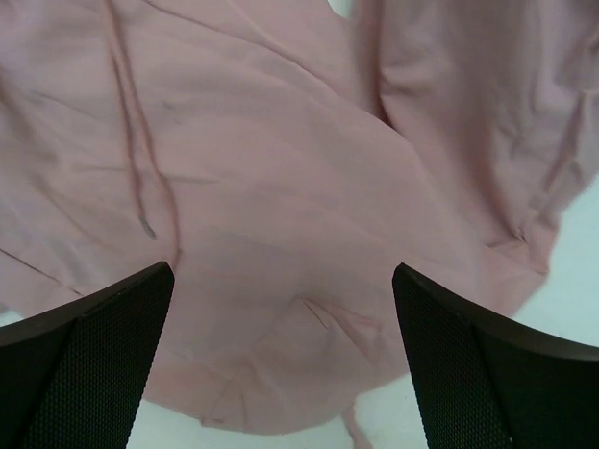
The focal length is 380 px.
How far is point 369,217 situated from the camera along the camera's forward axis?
0.30 metres

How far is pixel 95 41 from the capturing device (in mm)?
269

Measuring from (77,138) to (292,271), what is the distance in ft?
0.63

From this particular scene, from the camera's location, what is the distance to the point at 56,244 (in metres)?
0.29

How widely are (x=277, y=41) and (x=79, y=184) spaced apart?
185mm

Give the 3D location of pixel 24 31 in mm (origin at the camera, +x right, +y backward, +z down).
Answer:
(-194, -264, -136)

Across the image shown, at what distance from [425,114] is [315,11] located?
0.375ft

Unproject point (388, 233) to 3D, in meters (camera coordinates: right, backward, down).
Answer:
(0.071, -0.299, 0.007)

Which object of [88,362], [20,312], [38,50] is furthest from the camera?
[20,312]

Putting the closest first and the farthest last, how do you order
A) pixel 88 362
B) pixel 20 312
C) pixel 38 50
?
pixel 88 362 → pixel 38 50 → pixel 20 312

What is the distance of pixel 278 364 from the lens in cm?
31.0

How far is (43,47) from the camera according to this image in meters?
0.27

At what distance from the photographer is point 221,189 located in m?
0.29

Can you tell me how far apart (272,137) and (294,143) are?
0.70 inches

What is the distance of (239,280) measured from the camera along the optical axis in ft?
0.98

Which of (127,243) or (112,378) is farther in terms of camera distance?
(127,243)

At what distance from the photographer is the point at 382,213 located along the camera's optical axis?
29.8cm

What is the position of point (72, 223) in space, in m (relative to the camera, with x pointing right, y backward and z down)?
(-0.177, -0.291, -0.001)

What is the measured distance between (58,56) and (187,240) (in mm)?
161

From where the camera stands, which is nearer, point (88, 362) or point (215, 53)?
point (88, 362)

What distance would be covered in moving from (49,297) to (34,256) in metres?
0.04

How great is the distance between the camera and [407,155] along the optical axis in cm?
29.2
